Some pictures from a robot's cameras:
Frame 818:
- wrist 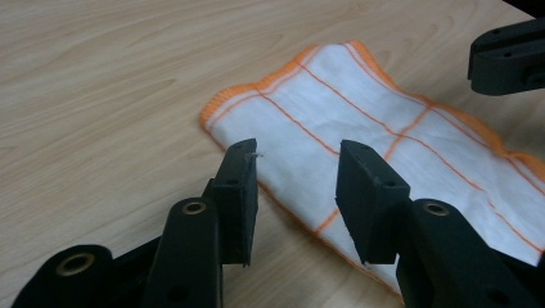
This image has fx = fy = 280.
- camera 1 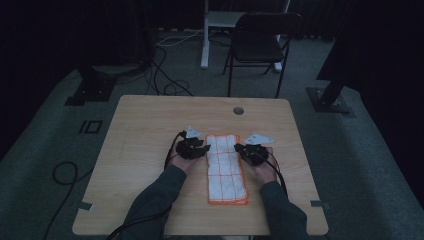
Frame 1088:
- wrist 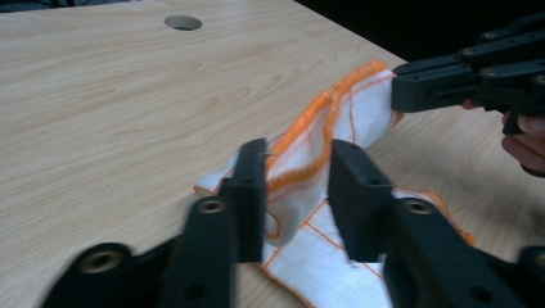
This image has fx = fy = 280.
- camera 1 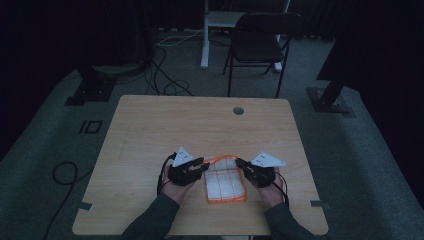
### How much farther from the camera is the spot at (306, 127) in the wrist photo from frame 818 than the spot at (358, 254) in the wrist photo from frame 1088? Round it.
8 centimetres

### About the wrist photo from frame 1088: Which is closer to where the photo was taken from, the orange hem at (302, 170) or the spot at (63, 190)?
the orange hem at (302, 170)

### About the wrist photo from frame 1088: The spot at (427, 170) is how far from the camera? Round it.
27 centimetres

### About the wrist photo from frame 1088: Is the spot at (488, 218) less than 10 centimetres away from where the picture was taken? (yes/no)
no

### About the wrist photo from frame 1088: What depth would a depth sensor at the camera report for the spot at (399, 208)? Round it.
7 centimetres

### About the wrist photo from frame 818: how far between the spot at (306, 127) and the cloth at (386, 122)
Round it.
5 centimetres

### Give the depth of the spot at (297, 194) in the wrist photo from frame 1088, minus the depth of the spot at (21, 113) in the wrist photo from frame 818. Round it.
-4 centimetres

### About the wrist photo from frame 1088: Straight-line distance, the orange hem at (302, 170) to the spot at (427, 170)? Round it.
20 centimetres

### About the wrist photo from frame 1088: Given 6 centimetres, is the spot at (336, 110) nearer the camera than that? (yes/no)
no

